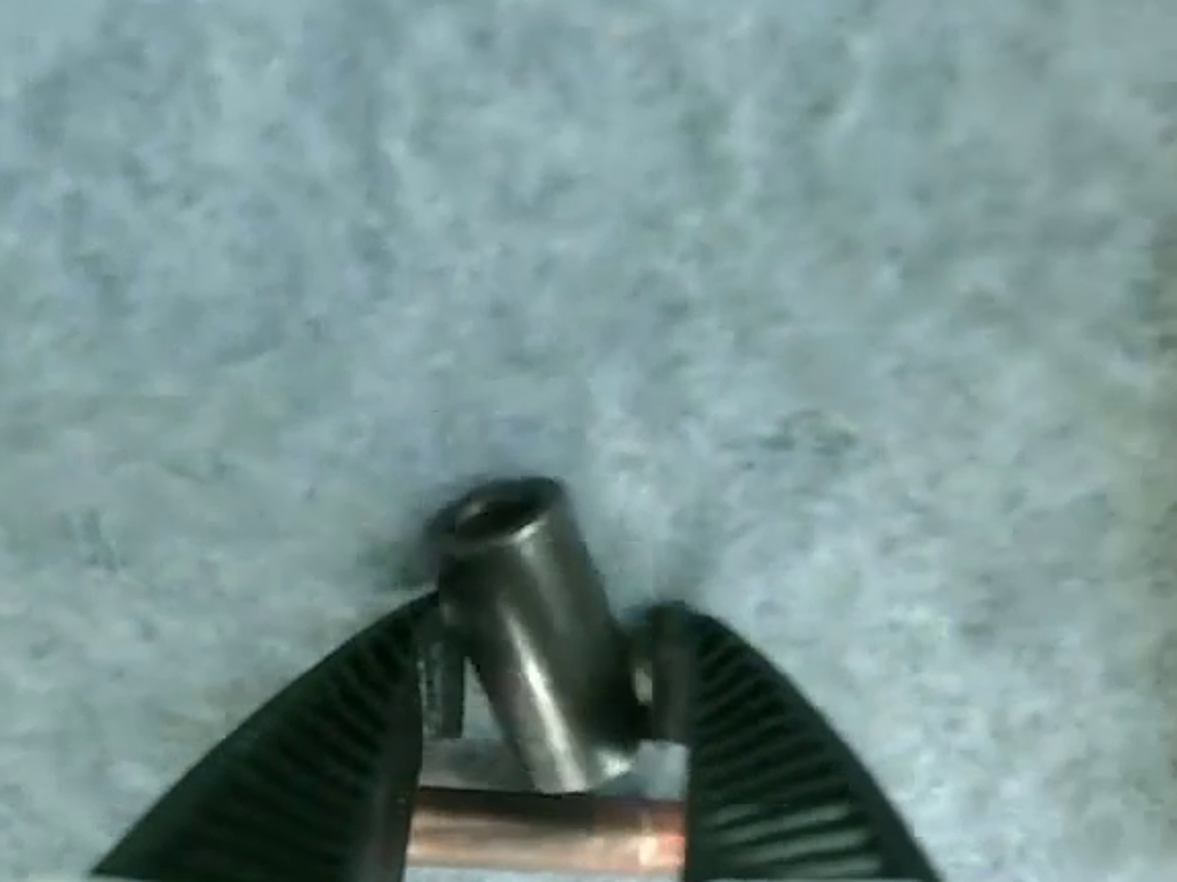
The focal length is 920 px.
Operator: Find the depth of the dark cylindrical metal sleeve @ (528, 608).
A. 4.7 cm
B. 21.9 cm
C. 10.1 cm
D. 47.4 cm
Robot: C
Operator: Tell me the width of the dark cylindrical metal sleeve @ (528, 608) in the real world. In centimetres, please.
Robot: 1.7 cm.
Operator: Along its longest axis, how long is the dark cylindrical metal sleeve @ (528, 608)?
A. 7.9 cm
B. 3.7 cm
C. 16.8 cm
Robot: B
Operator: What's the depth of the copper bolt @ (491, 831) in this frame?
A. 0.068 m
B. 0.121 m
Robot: B
